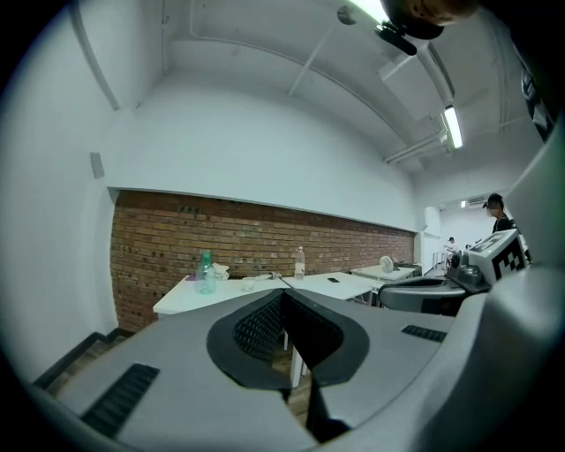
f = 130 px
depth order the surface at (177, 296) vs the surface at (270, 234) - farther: the surface at (270, 234)
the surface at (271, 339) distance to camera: 78 millimetres
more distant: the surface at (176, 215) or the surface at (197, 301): the surface at (176, 215)
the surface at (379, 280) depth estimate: 1097 millimetres
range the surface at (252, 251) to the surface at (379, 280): 1267 millimetres
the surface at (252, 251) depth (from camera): 1167 millimetres
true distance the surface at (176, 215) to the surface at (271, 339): 1262 millimetres
